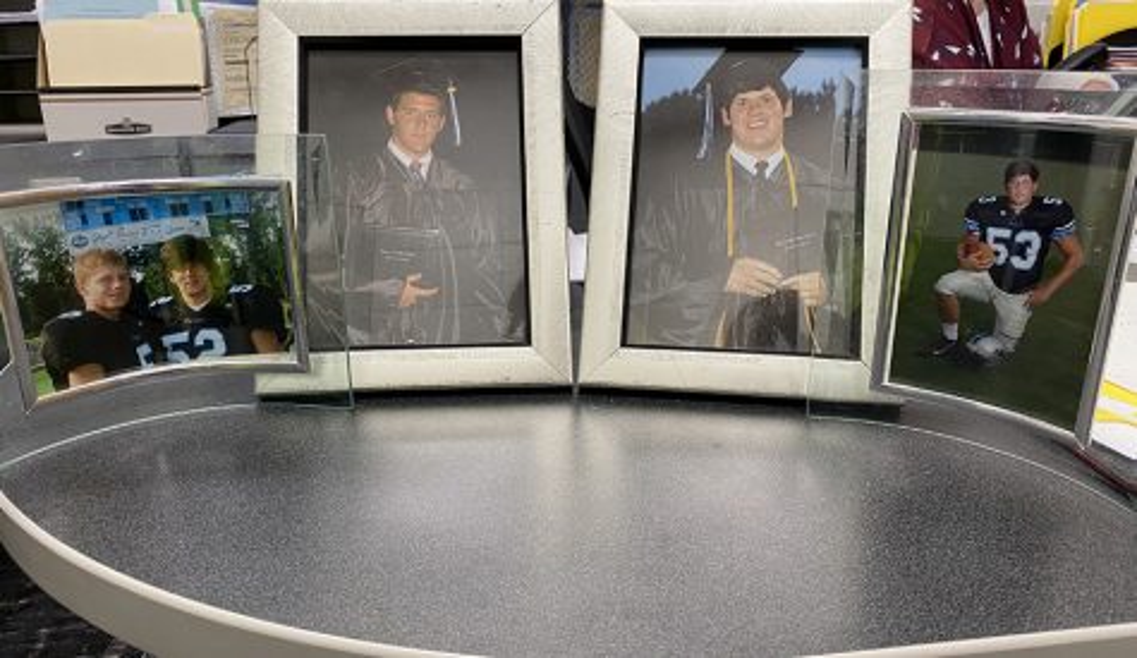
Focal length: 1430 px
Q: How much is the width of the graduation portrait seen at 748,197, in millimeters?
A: 124 millimeters.
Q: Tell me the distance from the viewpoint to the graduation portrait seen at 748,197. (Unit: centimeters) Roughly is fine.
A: 79 centimeters.
